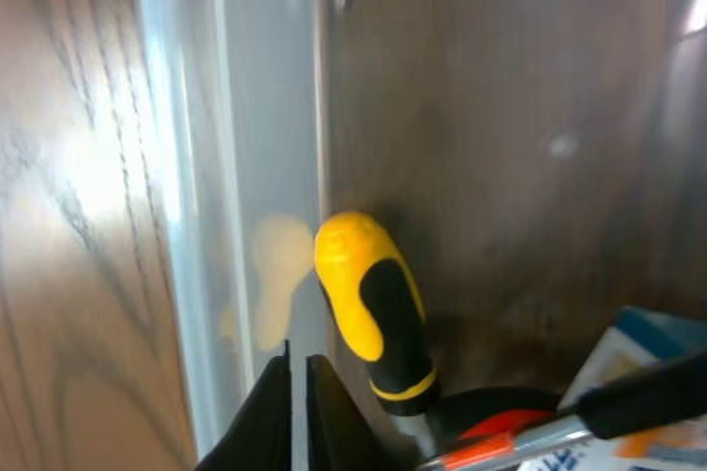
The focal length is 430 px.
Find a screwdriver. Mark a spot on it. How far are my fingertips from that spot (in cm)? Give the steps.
Where the fingertips would meet: at (296, 389), depth ≈ 9.5 cm
Screwdriver: at (369, 288), depth ≈ 13.4 cm
Ahead = object depth − fingertip depth = 13.4 − 9.5 = 3.9 cm
Right of the fingertips ≈ 2.3 cm
Down from the fingertips ≈ -1.8 cm
Total distance = √(ahead² + right² + down²) = √(3.9² + 2.3² + (-1.8)²) = 4.9 cm
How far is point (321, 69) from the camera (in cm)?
14.9
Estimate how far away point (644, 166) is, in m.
0.141
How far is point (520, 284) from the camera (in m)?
0.157
